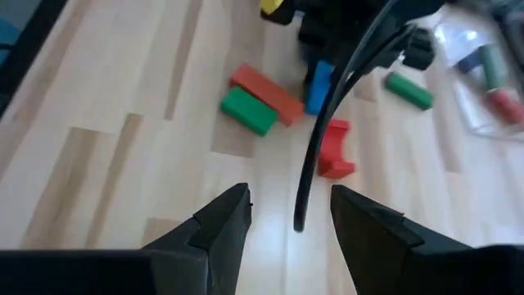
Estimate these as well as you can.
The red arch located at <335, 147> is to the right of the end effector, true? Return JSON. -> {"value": true}
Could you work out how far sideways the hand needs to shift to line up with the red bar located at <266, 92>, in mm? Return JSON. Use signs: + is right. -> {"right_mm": -11}
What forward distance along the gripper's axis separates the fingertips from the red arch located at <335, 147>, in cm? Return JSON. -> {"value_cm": 19.1}
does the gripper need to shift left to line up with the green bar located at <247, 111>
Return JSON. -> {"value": true}
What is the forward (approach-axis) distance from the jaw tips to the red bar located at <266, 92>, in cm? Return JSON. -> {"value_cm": 21.5}
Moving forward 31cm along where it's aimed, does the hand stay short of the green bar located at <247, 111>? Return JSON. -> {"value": false}
